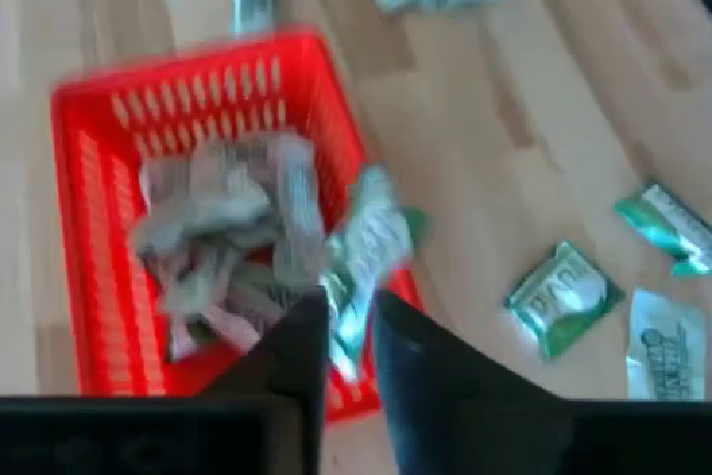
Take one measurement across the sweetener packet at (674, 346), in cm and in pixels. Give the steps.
Actual size ~ 3.4 cm
Opposite edges: (629, 345), (706, 347)
Size in pixels = sqrt((706 - 629)**2 + (347 - 345)**2) = 77 px
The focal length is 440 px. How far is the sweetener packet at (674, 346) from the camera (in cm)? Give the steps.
Distance from the camera = focal length * actual size / size in pixels = 440 * 3.4 / 77 = 19.4 cm
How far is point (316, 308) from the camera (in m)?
0.093
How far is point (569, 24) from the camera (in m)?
0.258
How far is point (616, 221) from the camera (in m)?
0.216
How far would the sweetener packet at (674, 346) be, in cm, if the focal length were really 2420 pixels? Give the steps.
Distance from the camera = focal length * actual size / size in pixels = 2420 * 3.4 / 77 = 106.9 cm
